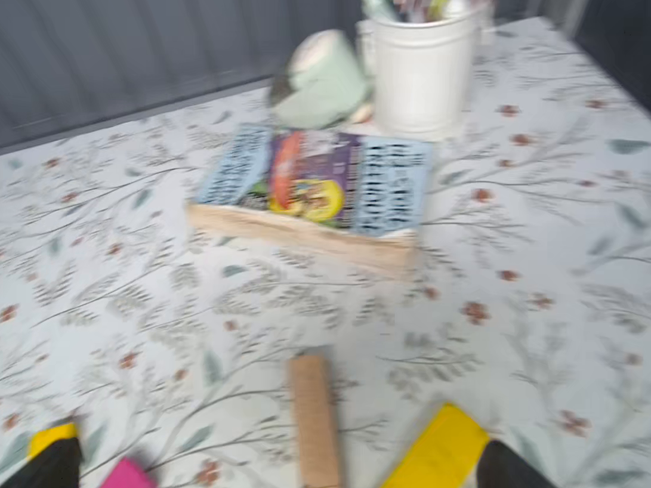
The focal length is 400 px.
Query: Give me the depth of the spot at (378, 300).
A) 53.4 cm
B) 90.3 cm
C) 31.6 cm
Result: C
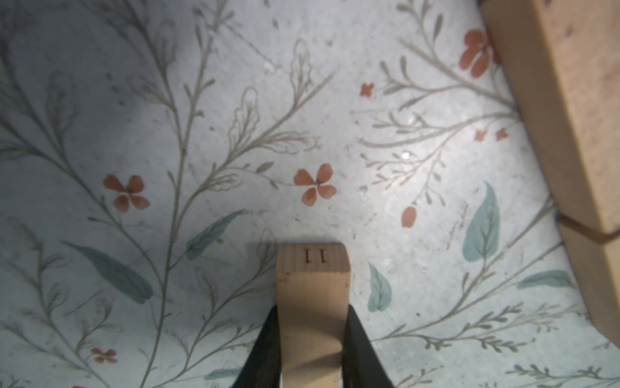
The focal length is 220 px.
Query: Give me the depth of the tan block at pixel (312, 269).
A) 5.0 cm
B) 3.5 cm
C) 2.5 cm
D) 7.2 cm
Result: D
